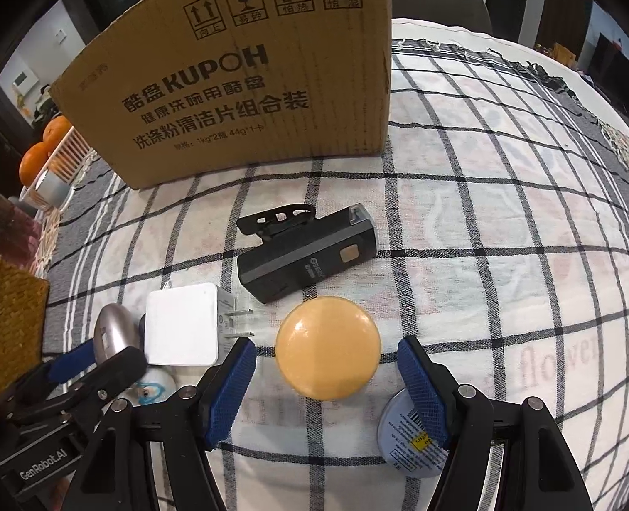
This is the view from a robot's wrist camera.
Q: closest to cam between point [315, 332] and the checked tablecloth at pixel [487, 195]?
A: Point [315, 332]
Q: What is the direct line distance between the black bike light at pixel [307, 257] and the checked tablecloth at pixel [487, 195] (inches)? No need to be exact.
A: 5 in
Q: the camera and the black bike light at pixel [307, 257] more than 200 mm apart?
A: No
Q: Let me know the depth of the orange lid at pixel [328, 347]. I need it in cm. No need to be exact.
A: 9 cm
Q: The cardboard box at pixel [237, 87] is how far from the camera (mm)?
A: 116 mm
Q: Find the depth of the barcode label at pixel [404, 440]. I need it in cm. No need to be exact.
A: 8 cm
